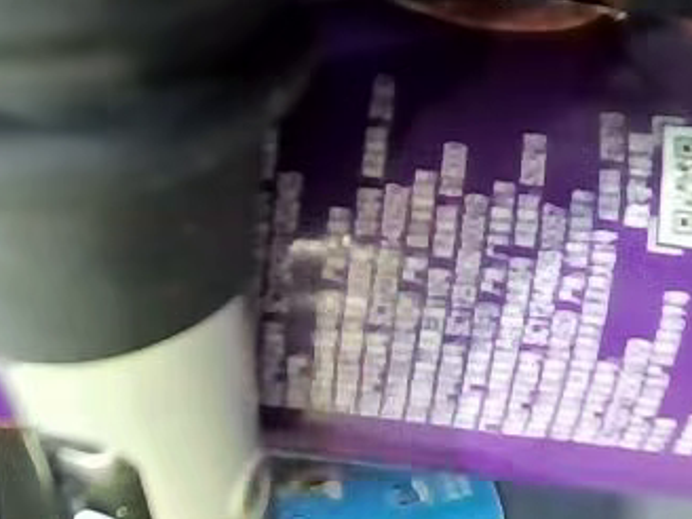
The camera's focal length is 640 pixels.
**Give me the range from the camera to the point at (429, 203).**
about 3.2 inches

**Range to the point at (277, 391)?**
about 3.6 inches

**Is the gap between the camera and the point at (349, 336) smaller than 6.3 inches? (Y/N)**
Y

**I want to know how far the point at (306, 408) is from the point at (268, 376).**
about 0.3 inches

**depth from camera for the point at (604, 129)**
about 3.2 inches

